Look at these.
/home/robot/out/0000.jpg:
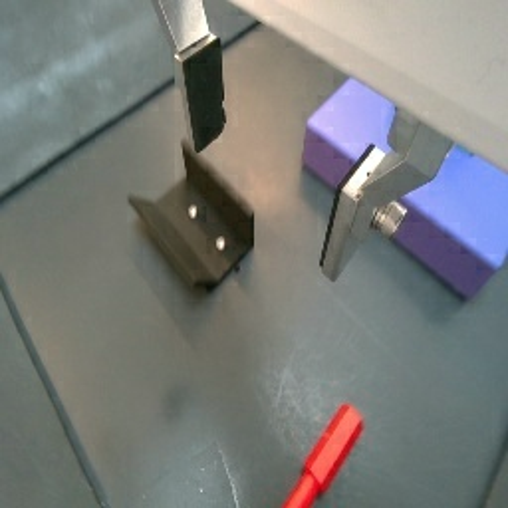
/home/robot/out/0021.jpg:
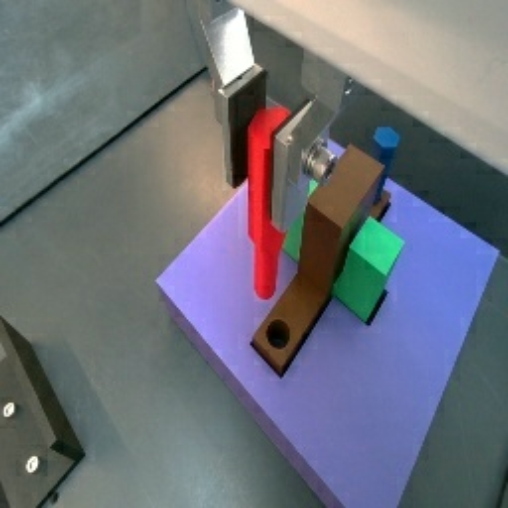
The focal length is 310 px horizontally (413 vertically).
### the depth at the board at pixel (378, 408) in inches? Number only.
9.1

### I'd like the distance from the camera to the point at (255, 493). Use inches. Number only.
10.1

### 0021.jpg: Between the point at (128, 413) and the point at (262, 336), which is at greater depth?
point at (128, 413)

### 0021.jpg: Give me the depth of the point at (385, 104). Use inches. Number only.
15.0

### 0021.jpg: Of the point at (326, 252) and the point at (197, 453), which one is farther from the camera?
point at (197, 453)

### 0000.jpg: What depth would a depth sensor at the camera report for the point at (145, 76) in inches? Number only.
18.8

